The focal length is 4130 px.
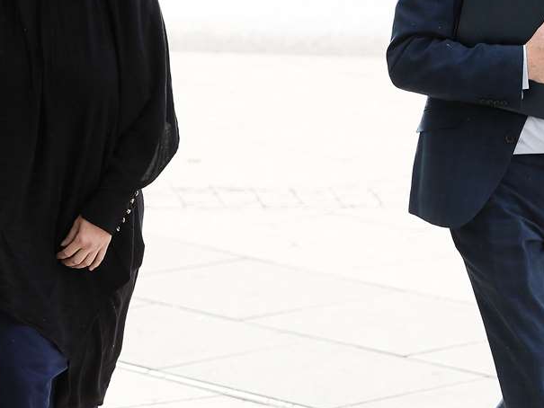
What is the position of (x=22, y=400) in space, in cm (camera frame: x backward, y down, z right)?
(-806, 38, -49)

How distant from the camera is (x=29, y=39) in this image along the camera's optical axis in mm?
7876

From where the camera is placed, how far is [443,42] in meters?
8.50

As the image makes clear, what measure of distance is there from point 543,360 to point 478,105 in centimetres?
54

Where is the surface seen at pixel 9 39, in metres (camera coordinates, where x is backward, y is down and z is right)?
(-7.89, -0.31, -0.50)

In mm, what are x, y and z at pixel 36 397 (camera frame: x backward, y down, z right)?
(-8095, 380, -462)

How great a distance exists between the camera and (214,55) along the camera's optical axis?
22264 millimetres

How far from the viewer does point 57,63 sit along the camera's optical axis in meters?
7.89

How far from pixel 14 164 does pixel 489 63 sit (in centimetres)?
101

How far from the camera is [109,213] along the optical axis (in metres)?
8.00

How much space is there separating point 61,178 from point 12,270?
0.67 ft

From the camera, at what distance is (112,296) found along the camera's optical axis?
8.30m

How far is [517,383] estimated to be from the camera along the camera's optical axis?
8.56 m

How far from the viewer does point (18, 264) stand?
7.98 meters

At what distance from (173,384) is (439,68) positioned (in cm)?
363

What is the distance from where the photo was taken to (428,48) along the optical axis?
334 inches
